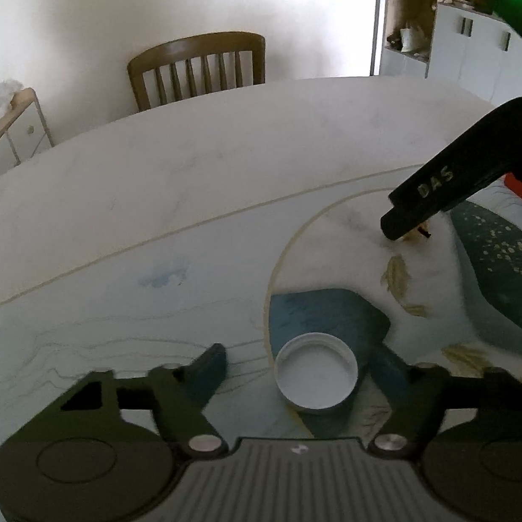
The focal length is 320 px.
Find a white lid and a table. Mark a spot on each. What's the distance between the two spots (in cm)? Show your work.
White lid: at (316, 375), depth ≈ 15.0 cm
Table: at (217, 170), depth ≈ 27.4 cm
Offset in the image plane ≈ 16.8 cm
Depth offset = 27.4 − 15.0 = 12.4 cm
Distance = √(offset in the image plane² + depth offset²) = √(16.8² + 12.4²) = 20.9 cm
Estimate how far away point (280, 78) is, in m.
1.03
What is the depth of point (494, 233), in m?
0.23
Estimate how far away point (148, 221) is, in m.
0.23
